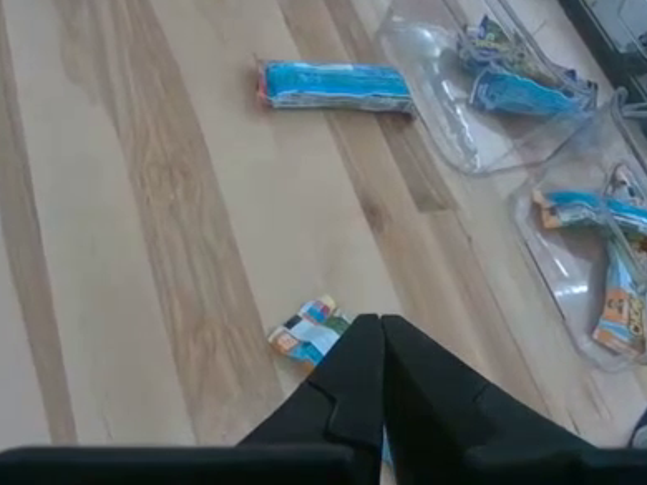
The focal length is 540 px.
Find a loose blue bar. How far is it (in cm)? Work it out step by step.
Location: (335, 85)
Edge pixels: (335, 109), (336, 64)
Size in pixels = √((336 − 335)² + (109 − 64)²) = 45 px
Actual size ≈ 3.2 cm
Depth = focal length × actual size ÷ size in pixels = 540 × 3.2 ÷ 45 = 38.4 cm
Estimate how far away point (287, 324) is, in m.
0.27
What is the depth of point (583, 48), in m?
0.61
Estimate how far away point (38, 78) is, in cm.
27.6
